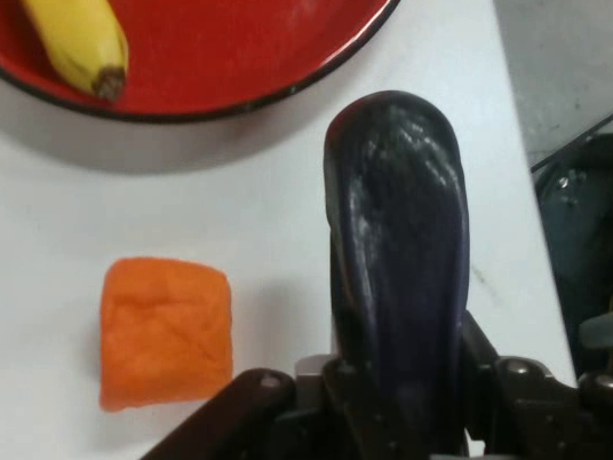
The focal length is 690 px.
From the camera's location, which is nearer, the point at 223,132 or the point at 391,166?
the point at 391,166

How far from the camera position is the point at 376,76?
1.100 feet

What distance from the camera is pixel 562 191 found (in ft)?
2.460

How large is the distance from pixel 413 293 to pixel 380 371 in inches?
0.75

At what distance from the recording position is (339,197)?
0.162 meters

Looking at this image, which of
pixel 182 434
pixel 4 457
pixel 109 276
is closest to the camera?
pixel 182 434

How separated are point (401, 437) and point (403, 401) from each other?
1.86 inches

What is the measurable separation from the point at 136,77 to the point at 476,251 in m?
0.175

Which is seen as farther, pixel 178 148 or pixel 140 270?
pixel 178 148

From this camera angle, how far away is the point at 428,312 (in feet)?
0.519

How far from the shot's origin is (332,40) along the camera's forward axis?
1.004 feet

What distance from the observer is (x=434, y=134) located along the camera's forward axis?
164mm

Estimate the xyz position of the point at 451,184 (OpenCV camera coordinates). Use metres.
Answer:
(0.034, -0.011, 0.162)

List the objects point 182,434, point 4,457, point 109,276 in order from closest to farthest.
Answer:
1. point 182,434
2. point 109,276
3. point 4,457

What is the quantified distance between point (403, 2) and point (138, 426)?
235mm

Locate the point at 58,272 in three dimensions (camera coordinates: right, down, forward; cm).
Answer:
(-11.0, 1.9, 30.7)

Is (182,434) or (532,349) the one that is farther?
(532,349)

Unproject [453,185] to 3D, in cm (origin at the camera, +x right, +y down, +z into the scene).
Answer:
(3.4, -1.0, 16.2)

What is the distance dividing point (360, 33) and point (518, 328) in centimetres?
15.0

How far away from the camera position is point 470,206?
1.071ft

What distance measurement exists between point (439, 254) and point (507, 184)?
0.183 m

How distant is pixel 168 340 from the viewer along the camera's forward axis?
24.9cm

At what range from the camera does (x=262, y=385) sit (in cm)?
13.2
